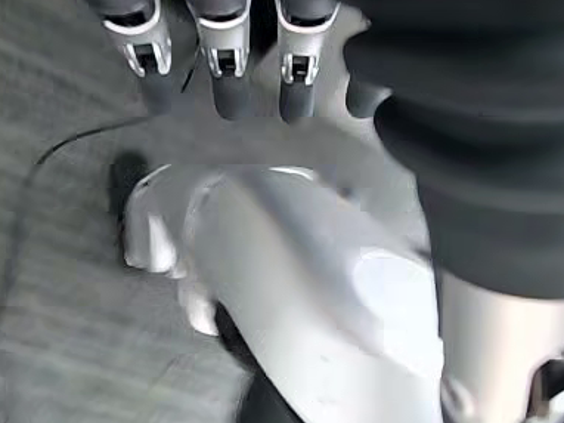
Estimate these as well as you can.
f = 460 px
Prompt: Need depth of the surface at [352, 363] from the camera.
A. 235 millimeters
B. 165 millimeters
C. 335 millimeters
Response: B

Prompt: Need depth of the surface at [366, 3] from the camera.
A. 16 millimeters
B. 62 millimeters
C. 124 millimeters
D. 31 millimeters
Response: B

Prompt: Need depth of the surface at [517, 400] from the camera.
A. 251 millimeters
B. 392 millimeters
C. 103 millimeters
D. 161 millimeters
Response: C

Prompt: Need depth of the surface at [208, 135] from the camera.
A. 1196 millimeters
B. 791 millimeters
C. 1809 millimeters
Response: B

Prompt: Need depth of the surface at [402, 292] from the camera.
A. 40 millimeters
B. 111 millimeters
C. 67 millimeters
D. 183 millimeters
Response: D

